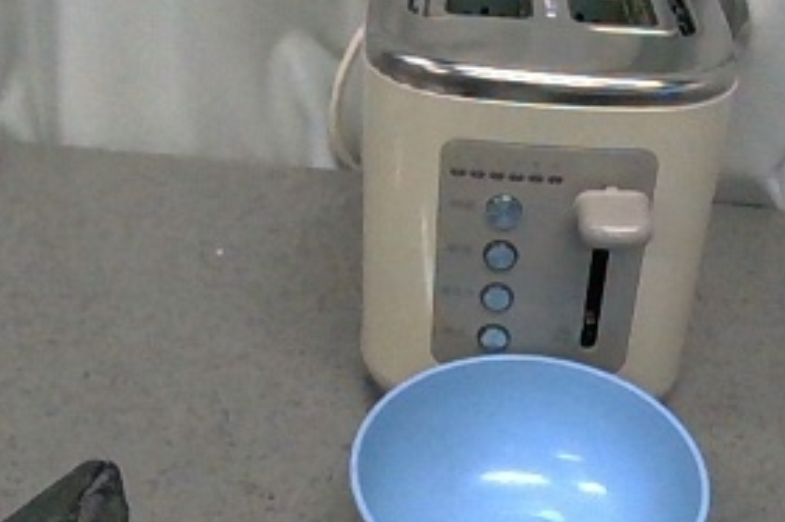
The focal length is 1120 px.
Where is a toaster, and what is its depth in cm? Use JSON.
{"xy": [546, 73], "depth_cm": 41.4}
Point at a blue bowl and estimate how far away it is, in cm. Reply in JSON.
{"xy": [534, 498], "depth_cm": 47.6}
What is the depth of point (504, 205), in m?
0.440
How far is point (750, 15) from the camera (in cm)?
62.9
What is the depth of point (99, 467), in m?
0.097
